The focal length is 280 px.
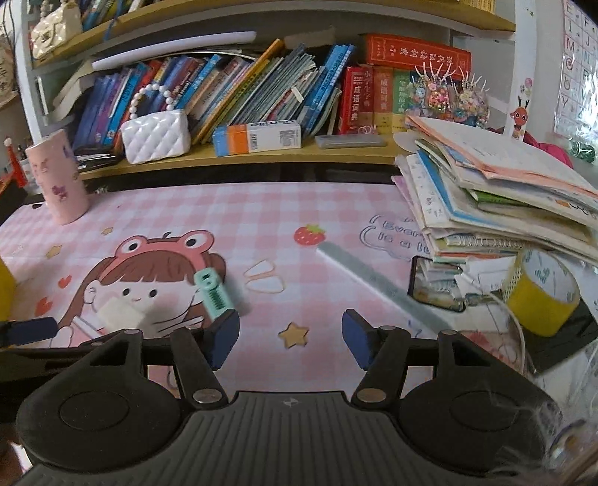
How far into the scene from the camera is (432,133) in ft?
0.936

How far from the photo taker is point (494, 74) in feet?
1.115

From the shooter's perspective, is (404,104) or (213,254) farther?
(404,104)

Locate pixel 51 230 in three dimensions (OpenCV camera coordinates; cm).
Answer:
(-45.4, -3.4, 39.0)

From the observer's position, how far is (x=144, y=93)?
42.0cm

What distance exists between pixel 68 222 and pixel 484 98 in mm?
820

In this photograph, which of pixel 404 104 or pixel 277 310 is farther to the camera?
pixel 404 104

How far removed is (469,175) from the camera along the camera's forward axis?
8.31 inches

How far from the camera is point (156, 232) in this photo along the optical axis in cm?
36.4

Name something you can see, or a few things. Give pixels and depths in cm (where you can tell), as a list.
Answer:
- yellow tape roll (542,295)
- green tape (214,289): 26.2 cm
- ruler (376,282): 27.5 cm
- block (119,311)

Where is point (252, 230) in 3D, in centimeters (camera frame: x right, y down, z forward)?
(-4.7, -2.4, 35.9)

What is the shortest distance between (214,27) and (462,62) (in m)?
0.479

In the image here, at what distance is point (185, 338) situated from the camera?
8.5 cm

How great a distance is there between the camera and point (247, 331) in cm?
24.4

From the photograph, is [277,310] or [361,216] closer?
[277,310]

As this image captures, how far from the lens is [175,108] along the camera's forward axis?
44.8 cm

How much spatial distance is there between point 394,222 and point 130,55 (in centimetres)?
53.8

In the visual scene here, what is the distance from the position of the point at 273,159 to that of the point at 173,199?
0.181m
